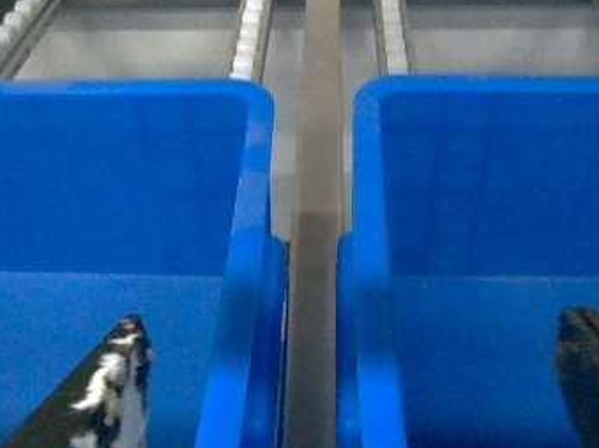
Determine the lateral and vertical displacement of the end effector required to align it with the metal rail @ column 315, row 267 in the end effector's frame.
Go 0.7 centimeters right and 22.7 centimeters down.

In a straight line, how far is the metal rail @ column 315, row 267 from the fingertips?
Around 38.9 centimeters to the metal rail @ column 315, row 267.

